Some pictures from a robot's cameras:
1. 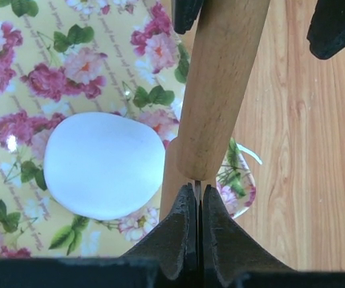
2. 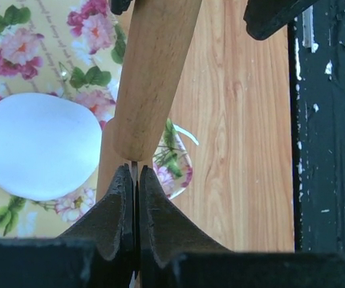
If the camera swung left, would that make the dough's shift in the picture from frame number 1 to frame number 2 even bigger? no
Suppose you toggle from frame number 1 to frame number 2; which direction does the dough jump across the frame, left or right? left
